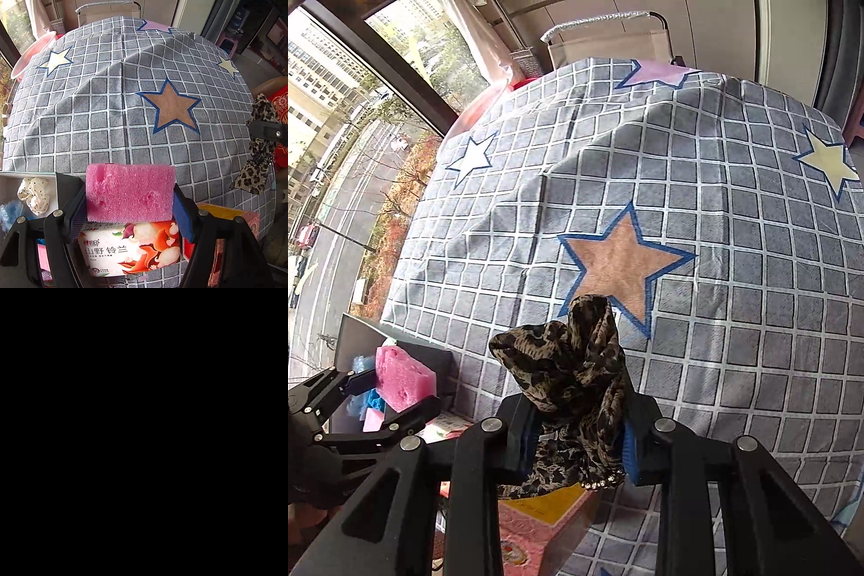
Query: is the checked tablecloth seen at (x=94, y=115) further away than 0.2 m from cam
A) No B) Yes
Result: B
Query: For this image, determine the depth of point (x=154, y=166).
A) 0.048 m B) 0.103 m
Result: B
Query: Guess how far the printed tissue pack seen at (x=131, y=250) is from the lens.
A) 0.147 m B) 0.239 m
Result: A
